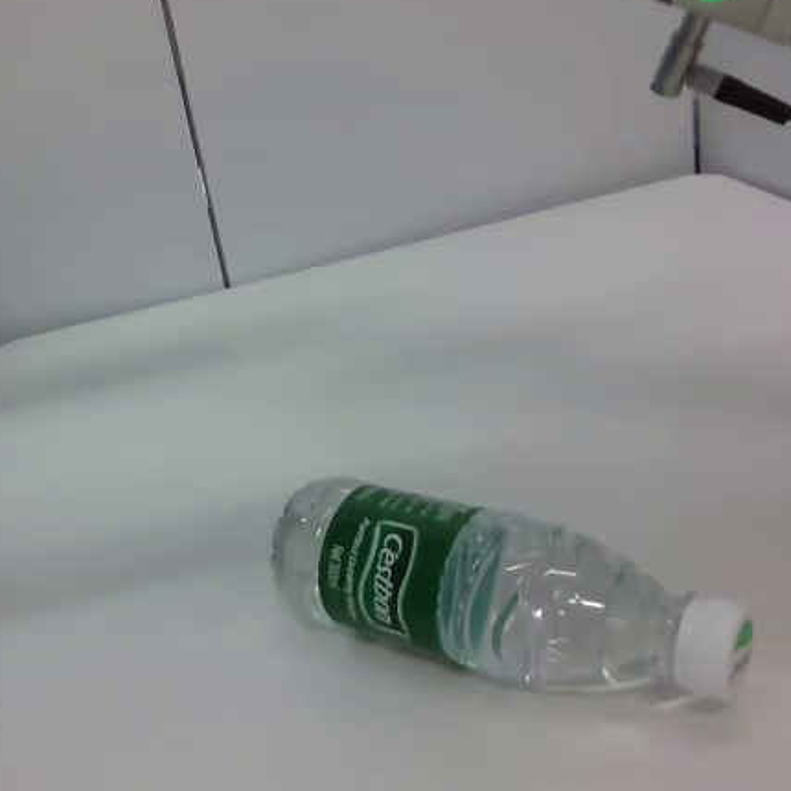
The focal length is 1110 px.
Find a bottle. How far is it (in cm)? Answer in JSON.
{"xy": [510, 596], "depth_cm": 39.0}
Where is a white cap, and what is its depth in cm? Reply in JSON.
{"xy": [714, 639], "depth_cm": 36.0}
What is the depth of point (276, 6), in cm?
82.5
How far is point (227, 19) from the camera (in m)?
0.82
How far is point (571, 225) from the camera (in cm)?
86.4
